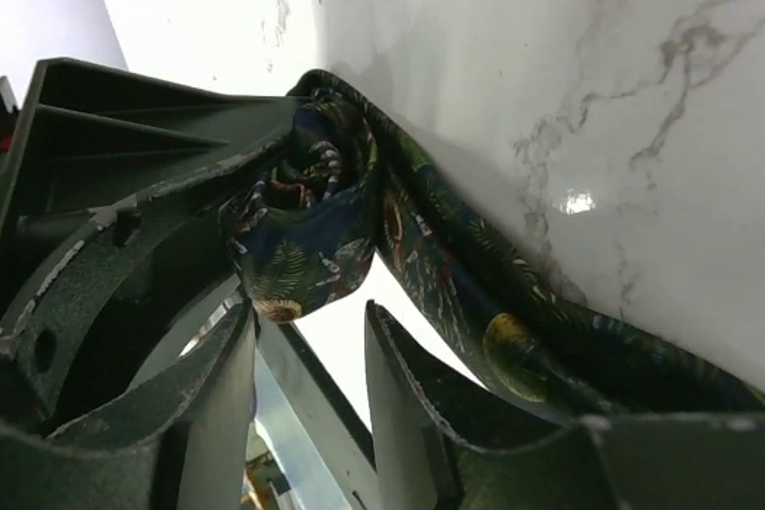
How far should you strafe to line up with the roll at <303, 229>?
Left: 0.1cm

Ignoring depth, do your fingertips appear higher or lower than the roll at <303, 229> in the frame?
Lower

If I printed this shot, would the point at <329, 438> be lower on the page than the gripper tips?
Yes

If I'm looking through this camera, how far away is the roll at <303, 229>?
About 14.7cm

